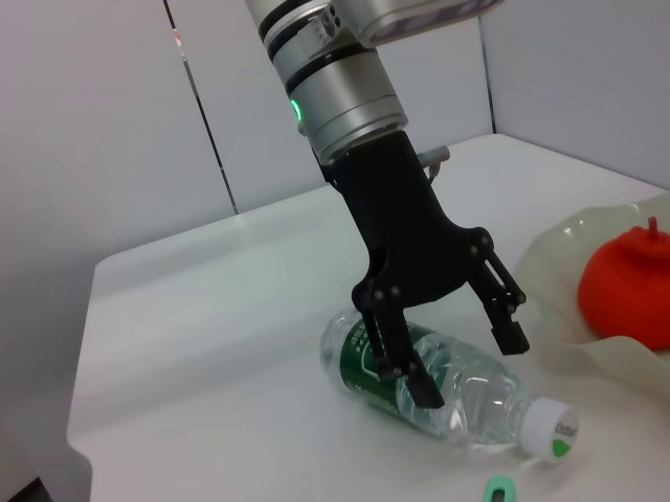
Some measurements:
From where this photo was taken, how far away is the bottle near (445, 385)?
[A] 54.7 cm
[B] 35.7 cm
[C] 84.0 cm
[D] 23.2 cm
B
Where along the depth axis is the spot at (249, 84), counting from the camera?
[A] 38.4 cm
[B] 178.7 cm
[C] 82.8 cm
C
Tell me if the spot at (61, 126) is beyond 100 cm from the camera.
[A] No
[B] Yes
A
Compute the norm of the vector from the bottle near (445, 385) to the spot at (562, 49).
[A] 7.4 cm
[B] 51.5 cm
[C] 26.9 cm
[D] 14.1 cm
B
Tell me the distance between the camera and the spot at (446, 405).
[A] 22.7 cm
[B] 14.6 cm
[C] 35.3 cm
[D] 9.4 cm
C
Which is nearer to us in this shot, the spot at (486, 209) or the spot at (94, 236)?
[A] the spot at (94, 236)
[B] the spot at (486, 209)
B
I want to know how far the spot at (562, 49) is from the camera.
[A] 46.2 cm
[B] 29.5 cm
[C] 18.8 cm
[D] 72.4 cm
D
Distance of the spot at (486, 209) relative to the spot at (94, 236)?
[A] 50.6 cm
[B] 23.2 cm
A
